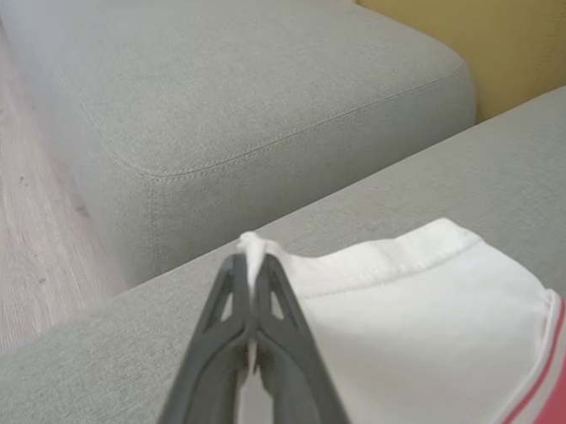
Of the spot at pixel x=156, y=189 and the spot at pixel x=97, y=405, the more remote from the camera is the spot at pixel x=156, y=189.
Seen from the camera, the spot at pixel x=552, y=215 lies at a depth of 12.5 inches.
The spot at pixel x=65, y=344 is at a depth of 10.0 inches.
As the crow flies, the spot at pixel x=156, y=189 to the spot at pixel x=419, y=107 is 14.5 inches.
